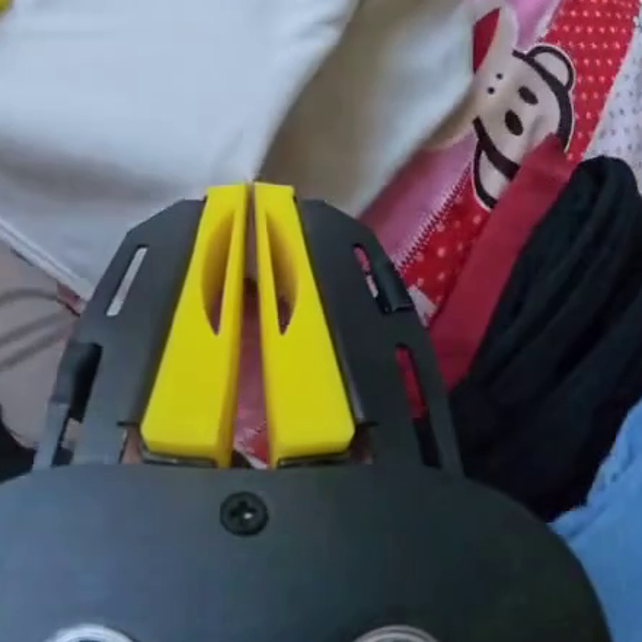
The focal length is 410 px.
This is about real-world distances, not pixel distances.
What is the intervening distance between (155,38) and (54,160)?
0.156 metres

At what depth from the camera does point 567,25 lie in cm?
43.3

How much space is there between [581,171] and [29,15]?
2.011ft

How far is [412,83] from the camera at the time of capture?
37.1cm

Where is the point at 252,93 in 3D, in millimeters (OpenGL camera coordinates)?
(-56, 198, -318)

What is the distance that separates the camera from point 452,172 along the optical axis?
416 millimetres

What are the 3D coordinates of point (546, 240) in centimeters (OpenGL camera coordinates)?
(22.5, 6.5, -37.6)

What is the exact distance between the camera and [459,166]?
418 millimetres

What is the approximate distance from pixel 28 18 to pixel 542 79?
622 mm

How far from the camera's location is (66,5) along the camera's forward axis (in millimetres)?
269

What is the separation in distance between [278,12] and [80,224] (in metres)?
0.287

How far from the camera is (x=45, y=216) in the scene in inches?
12.73

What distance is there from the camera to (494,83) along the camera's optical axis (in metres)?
0.415

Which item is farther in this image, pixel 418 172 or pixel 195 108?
pixel 418 172

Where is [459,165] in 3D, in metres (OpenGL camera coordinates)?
(0.157, 0.160, -0.417)

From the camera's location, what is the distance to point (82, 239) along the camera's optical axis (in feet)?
1.096

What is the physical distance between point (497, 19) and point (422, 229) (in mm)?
305

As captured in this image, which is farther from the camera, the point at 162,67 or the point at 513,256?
the point at 513,256

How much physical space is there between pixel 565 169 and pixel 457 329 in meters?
0.224

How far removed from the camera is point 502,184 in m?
0.436
